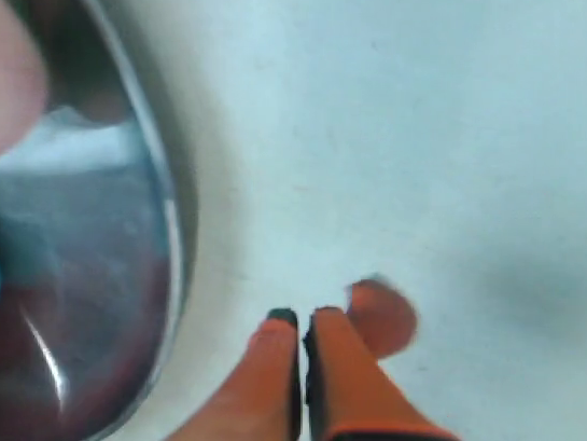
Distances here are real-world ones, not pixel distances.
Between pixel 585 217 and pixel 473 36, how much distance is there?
0.177ft

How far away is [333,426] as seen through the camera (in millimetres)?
74

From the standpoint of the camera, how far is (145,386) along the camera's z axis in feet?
0.666

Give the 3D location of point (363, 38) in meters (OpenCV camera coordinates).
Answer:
(0.018, -0.046, 0.133)

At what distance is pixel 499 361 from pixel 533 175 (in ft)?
0.198

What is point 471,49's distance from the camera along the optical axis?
12.5 centimetres

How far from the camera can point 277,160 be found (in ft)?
0.523

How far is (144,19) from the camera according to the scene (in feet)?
0.508

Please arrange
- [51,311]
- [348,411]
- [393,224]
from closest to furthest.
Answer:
[348,411] < [393,224] < [51,311]

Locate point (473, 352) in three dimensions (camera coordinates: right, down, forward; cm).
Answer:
(5.5, 4.0, 16.3)

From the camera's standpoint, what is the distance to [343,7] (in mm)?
132

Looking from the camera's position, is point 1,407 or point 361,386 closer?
point 361,386

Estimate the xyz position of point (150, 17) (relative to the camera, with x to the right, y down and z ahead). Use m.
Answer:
(-0.041, -0.058, 0.154)

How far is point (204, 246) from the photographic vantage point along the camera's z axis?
0.184 meters

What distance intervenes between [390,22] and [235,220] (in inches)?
3.13

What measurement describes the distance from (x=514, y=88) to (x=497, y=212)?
0.033m

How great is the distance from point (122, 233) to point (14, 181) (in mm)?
49

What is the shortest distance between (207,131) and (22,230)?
3.85 inches

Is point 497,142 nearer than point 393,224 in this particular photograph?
Yes

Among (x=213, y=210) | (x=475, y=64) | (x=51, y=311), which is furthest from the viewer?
(x=51, y=311)

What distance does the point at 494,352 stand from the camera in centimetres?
16.0

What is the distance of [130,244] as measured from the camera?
19.4cm
